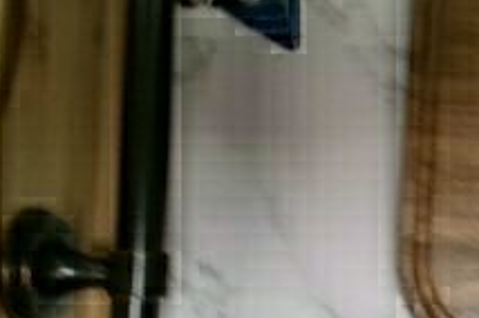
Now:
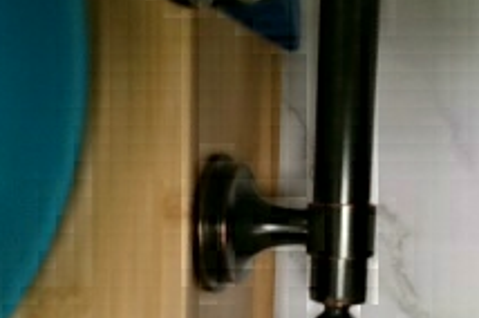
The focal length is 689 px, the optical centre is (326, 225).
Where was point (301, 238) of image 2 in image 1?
[102, 282]
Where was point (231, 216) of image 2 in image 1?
[36, 260]
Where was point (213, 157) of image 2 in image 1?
[29, 211]
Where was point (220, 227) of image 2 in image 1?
[23, 268]
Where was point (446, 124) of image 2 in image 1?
[263, 199]
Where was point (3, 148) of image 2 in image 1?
out of view
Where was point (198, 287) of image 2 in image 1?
out of view
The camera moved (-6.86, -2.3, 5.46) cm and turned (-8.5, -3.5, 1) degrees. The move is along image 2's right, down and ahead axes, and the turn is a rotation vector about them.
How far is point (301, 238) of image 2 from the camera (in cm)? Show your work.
Same point in image 1: (102, 282)
Lens distortion: small
With the camera's turn undone = (102, 282) rotated by (8.5, 3.5, -1) degrees = (148, 183)
Disparity in x = 148 - 301 = -153 px
Pixels from centre = 148 - 326 = -178 px
Depth = (focal length · move right - pixels from centre · move ahead) / disparity = (689 · (-6.86) - (-178) · 5.46) / (-153) = (-4726.54 - (-971.88)) / (-153) = -3754.66 / (-153) = 24.5 cm
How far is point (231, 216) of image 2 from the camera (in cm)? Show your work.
Same point in image 1: (36, 260)
Lens distortion: small
With the camera's turn undone = (36, 260) rotated by (8.5, 3.5, -1) degrees = (83, 162)
Disparity in x = 83 - 231 = -148 px
Pixels from centre = 83 - 326 = -243 px
Depth = (focal length · move right - pixels from centre · move ahead) / disparity = (689 · (-6.86) - (-243) · 5.46) / (-148) = (-4726.54 - (-1326.78)) / (-148) = -3399.76 / (-148) = 23.0 cm
